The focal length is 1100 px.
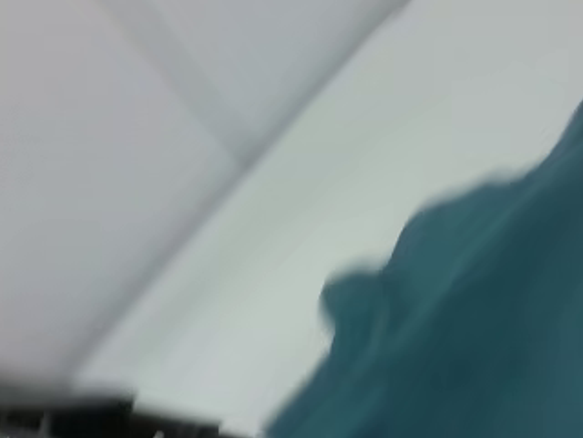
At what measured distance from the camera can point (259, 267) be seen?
684 millimetres

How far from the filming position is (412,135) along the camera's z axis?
26.56 inches

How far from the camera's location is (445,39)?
746mm

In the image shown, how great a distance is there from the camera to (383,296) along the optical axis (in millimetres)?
546

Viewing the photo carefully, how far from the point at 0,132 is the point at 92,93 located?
0.070 m

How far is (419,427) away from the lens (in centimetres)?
46.0

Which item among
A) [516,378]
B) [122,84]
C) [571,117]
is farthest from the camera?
[122,84]

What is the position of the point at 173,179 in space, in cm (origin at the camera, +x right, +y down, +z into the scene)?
(-8.9, -2.9, 83.5)

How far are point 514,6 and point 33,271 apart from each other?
0.384 meters

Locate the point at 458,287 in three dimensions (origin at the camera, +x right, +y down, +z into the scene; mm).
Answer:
(76, 31, 502)

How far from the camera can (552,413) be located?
418mm

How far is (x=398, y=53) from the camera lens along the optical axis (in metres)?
0.780

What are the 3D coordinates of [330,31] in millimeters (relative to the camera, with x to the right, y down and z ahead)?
(30, -142, 854)

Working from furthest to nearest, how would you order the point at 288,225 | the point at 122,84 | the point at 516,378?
the point at 122,84 → the point at 288,225 → the point at 516,378

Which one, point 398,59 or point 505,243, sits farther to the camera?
point 398,59

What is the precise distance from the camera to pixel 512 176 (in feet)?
1.830

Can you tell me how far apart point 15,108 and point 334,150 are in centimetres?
22.6

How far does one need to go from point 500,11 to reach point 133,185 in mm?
291

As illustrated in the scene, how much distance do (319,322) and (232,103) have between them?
0.966 ft

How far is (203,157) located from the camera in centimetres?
84.0

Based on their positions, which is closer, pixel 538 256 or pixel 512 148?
pixel 538 256

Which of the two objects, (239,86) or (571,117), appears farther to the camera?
(239,86)

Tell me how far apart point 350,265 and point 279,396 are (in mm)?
91
